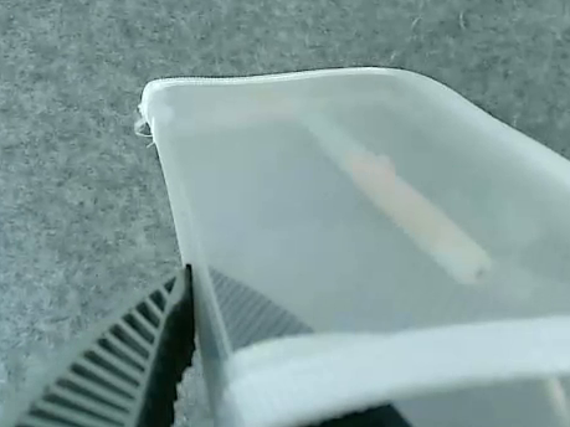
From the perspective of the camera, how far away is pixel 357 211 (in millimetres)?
184

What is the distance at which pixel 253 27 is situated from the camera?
0.26 metres

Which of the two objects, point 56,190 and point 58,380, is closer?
point 58,380

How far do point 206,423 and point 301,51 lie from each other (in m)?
0.17

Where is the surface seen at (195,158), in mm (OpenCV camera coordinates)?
(-29, -18, 182)

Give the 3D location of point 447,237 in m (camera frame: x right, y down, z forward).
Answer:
(0.054, 0.008, 0.190)

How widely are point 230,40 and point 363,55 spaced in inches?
2.45

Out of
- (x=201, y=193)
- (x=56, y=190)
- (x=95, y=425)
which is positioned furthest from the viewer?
(x=56, y=190)

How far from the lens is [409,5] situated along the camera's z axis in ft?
0.89

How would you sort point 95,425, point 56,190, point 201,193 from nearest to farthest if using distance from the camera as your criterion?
point 95,425, point 201,193, point 56,190

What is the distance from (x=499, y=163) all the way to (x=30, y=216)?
19.2 cm

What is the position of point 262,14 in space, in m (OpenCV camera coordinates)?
(-0.011, -0.093, 0.265)

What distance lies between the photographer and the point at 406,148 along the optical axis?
0.19 metres

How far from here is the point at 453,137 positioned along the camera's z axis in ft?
0.65

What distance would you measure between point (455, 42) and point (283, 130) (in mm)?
126

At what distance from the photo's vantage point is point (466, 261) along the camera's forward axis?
0.19 metres

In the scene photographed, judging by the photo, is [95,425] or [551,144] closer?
[95,425]

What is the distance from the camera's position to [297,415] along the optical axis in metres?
0.07

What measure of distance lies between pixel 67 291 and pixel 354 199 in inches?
5.31

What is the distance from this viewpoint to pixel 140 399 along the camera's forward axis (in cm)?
6.9

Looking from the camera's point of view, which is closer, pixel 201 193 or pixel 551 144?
pixel 201 193

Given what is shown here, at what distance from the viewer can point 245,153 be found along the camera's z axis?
0.603 ft
